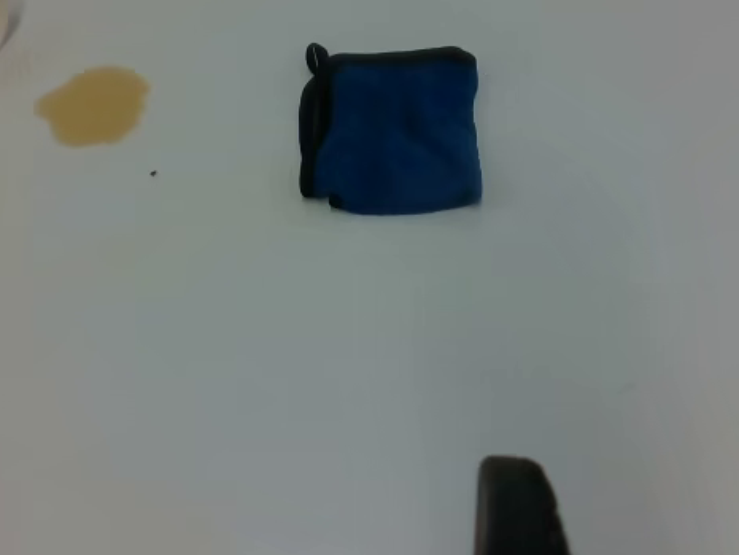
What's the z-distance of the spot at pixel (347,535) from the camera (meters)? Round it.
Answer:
0.48
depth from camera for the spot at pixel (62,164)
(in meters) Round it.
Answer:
0.61
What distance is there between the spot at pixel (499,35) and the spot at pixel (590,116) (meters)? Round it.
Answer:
0.09
